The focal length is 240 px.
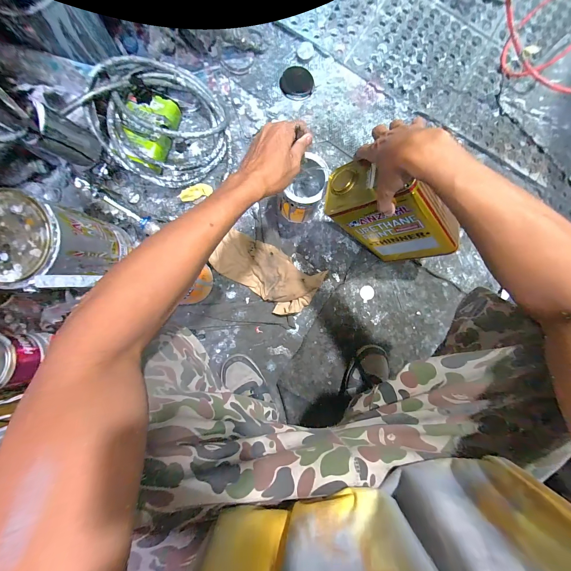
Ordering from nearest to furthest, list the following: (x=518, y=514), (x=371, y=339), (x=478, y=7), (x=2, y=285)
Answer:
1. (x=518, y=514)
2. (x=2, y=285)
3. (x=371, y=339)
4. (x=478, y=7)

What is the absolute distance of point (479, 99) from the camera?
26.97 inches

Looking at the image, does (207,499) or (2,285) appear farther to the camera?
(2,285)

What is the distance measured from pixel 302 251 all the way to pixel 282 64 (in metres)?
0.521

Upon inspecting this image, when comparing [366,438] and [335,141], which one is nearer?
[366,438]

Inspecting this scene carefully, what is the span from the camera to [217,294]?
605mm

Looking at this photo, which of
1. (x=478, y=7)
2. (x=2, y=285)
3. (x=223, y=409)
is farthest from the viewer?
(x=478, y=7)

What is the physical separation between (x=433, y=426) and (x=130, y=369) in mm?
308

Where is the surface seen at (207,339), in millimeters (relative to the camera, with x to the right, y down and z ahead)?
(-192, 133, 605)

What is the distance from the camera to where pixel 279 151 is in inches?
12.21

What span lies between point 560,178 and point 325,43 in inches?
29.76

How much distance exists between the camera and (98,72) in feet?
1.669

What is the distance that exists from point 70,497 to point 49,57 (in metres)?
0.786

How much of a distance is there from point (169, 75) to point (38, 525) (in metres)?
0.794

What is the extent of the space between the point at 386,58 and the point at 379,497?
95.9 centimetres

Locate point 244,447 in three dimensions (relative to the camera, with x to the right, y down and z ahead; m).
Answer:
(-0.040, 0.159, 0.240)

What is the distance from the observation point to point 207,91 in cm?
61.3

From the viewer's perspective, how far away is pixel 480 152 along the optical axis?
68.7 cm

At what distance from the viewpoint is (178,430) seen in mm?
211

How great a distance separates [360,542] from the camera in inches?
7.82

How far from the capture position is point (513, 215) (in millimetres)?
236

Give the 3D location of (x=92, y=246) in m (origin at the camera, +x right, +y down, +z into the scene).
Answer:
(-0.378, -0.077, 0.479)

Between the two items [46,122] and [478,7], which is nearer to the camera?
[46,122]
